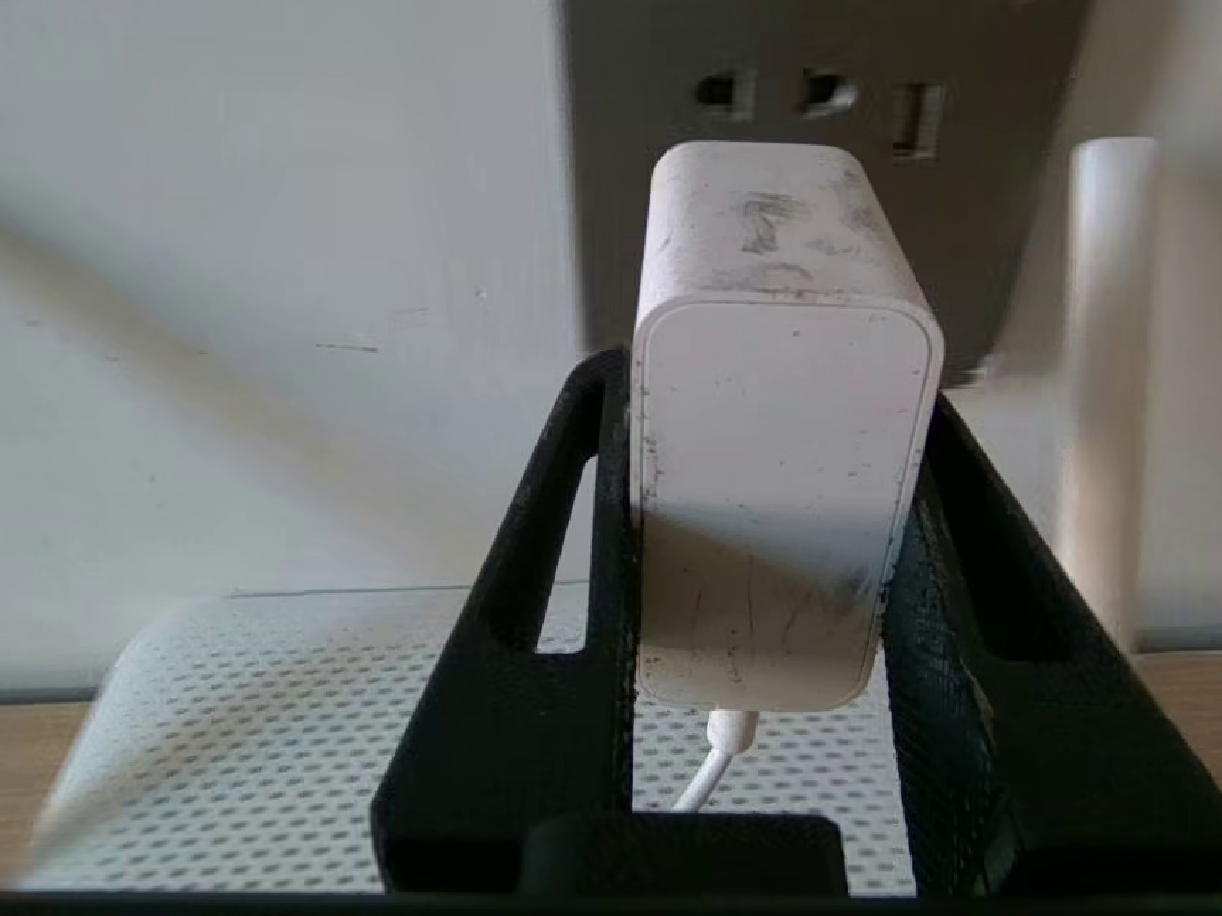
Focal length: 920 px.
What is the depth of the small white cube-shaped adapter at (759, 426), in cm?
9.5
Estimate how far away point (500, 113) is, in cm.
17.0
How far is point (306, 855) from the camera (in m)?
0.206
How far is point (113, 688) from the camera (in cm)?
23.9
